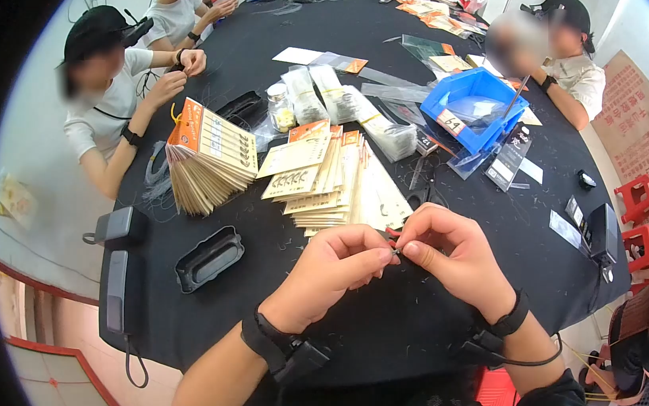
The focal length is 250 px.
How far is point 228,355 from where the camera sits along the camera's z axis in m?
0.20

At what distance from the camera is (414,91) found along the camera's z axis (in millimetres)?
433

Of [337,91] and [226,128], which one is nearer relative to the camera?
[226,128]

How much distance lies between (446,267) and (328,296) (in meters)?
0.11

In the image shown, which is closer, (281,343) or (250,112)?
(281,343)

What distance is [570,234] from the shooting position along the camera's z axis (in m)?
0.27

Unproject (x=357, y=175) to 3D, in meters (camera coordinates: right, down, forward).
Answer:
(0.043, -0.037, 0.320)

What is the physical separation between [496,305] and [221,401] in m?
0.31

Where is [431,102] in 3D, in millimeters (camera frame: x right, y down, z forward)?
(172, -174, 356)

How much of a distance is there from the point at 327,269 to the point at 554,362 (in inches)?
12.55

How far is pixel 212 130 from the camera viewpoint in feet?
0.94

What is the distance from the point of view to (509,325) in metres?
0.17

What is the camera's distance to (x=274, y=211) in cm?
33.2

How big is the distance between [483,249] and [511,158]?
0.28m

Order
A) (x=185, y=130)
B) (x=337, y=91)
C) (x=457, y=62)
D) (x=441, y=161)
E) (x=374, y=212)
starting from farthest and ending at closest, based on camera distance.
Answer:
(x=457, y=62) > (x=337, y=91) > (x=441, y=161) > (x=374, y=212) > (x=185, y=130)

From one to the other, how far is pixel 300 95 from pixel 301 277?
34.3 cm

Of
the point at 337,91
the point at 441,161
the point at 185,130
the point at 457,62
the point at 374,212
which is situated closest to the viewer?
the point at 185,130

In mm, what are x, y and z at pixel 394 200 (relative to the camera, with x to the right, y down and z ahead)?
(92, -4, 315)

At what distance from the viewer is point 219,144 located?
0.958 feet

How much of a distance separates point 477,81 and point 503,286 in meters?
0.41

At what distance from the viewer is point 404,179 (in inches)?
13.38

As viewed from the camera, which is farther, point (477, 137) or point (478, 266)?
point (477, 137)

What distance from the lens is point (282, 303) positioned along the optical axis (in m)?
0.21
